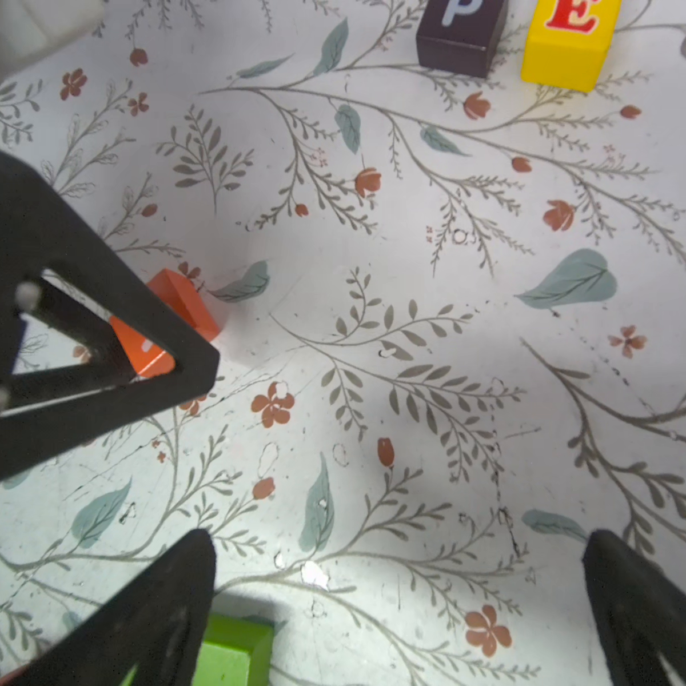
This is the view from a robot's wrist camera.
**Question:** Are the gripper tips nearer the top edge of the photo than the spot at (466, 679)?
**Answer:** yes

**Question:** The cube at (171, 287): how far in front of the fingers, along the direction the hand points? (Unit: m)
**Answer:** about 0.080 m

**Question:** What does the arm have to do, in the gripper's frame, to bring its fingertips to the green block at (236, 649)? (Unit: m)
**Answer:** left 0.054 m, then down 0.052 m, then forward 0.007 m

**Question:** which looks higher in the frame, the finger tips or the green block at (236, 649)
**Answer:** the finger tips

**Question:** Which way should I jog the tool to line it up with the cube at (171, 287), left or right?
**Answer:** left

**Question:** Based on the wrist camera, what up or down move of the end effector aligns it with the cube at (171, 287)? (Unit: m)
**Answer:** up 0.037 m

